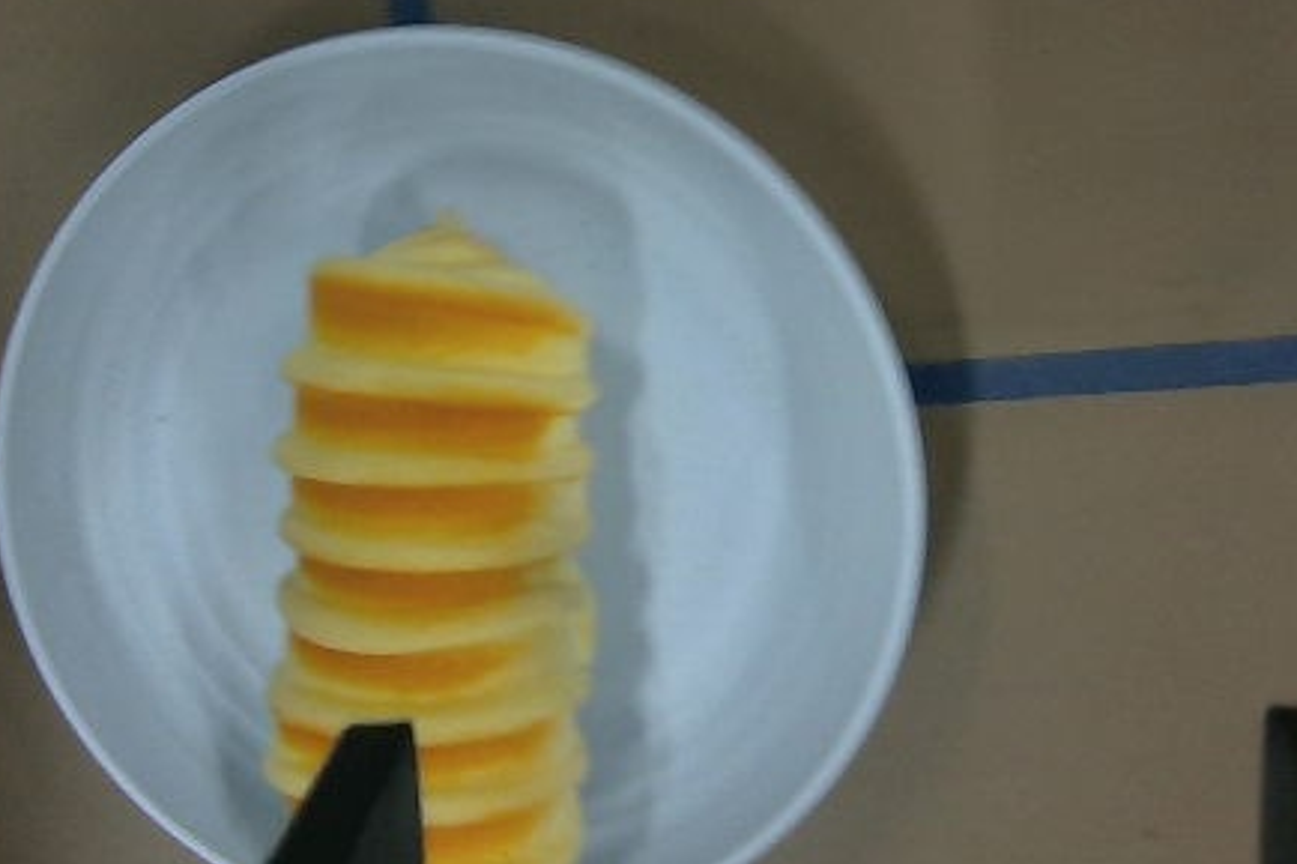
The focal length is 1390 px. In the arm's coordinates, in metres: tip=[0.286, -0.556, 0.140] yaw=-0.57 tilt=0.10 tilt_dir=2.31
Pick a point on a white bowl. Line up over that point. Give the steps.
White bowl: pixel (754, 560)
Going straight down, the gripper lands at: (852, 462)
Offset right in the image ≈ -0.022 m
Offset up in the image ≈ -0.026 m
Image right, in the arm's axes = (cos(yaw), sin(yaw)) = (cos(-0.57), sin(-0.57)) = (0.842, -0.540)
Image up, in the arm's axes = (-sin(yaw), cos(yaw)) = (0.540, 0.842)
Move = offset right × image right + offset up × image up = -0.022 × (0.842, -0.540) + (-0.026) × (0.540, 0.842) = (-0.033, -0.010) m
New position = tip + move = (0.286, -0.556) + (-0.033, -0.010) = (0.253, -0.566) m
Distance to move = √((-0.033)² + (-0.010)²) = 0.034 m
Lined up before the move (within 0.02 m)? 0.034 ≥ 0.02, so no
